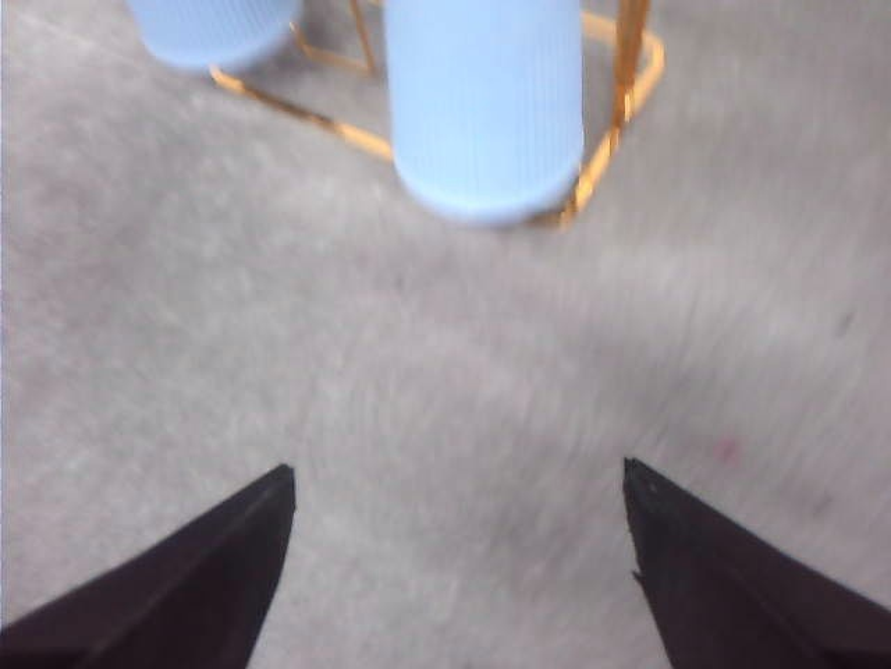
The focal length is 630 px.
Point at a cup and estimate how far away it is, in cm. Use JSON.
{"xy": [485, 105], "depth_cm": 21.9}
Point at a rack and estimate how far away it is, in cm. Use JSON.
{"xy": [611, 131], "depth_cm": 31.4}
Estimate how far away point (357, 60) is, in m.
0.357
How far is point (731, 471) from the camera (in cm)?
24.7
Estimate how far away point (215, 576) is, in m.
0.090
